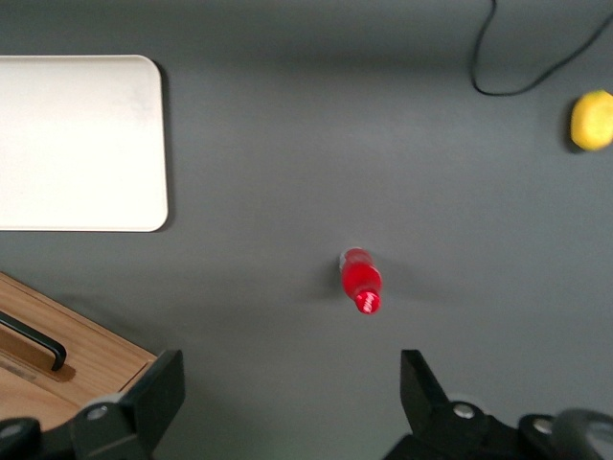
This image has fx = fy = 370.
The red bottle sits 31 cm from the gripper's fingertips.
